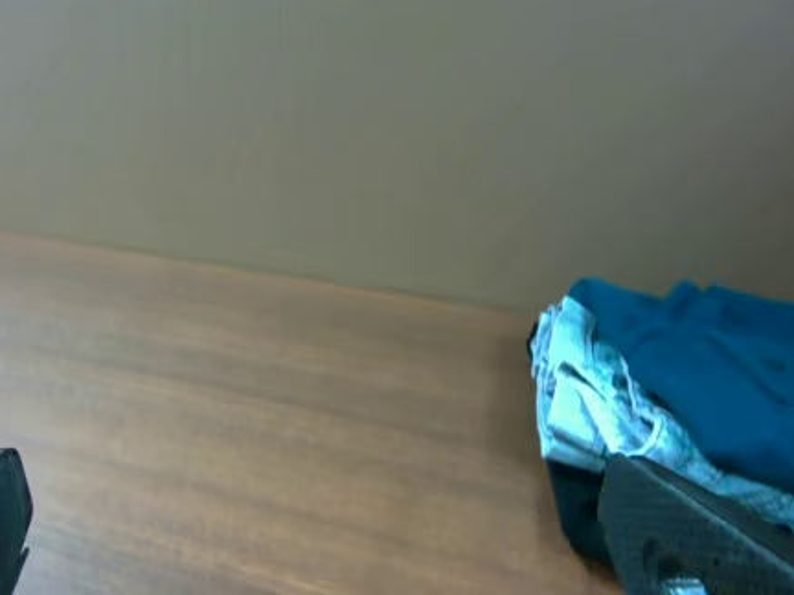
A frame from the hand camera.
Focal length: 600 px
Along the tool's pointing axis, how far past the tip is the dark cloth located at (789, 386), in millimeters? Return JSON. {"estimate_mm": 213}
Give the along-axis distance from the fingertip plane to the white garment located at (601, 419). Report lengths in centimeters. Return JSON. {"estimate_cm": 21.8}
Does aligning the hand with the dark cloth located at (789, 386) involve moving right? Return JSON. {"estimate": true}
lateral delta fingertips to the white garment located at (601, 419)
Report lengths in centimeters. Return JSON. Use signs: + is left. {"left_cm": -16.4}
